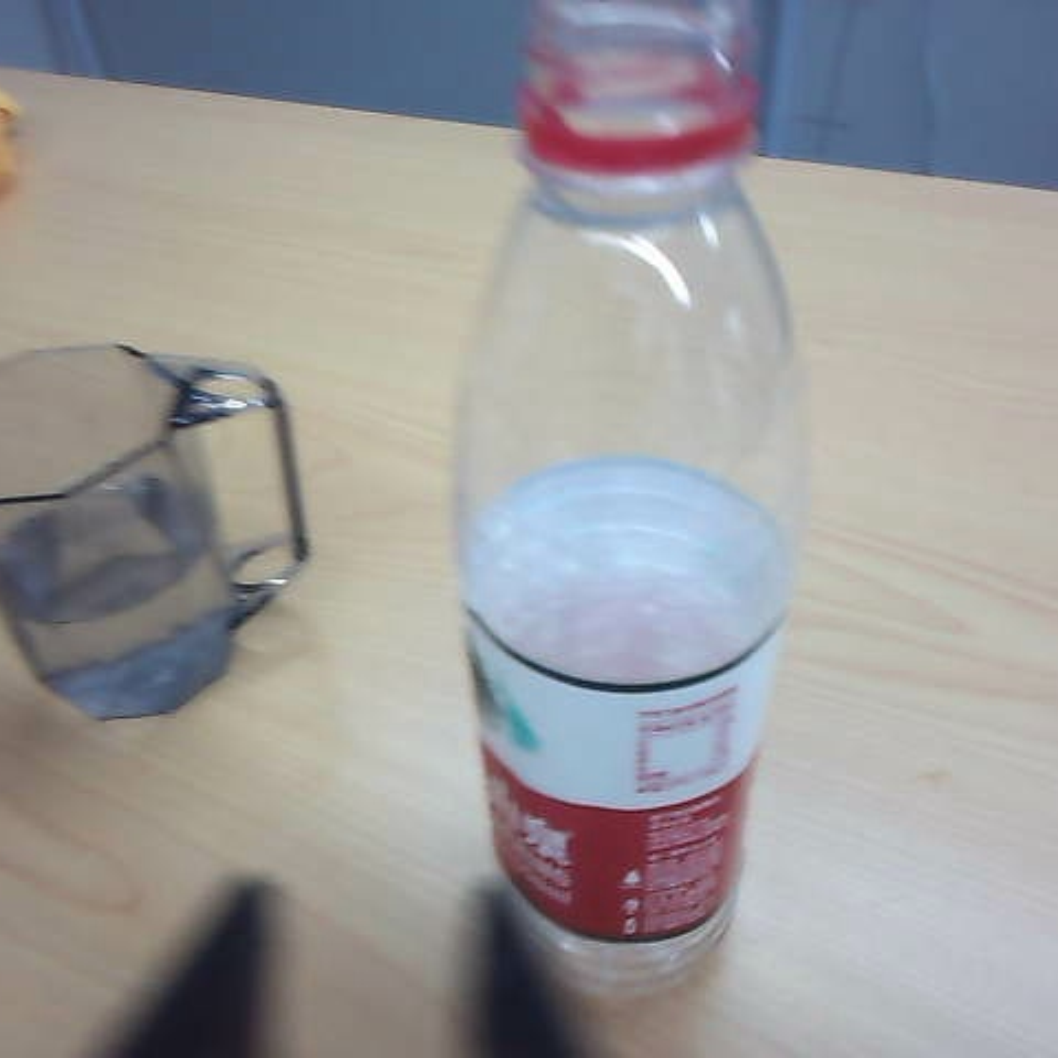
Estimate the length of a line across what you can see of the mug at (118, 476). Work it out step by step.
True size ≈ 11.4 cm
Edge pixels: (34, 351), (232, 643)
Size in pixels = sqrt((232 - 34)^2 + (643 - 351)^2) = 353 px
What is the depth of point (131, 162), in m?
0.707
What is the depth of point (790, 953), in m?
0.265
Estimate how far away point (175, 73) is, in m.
2.058
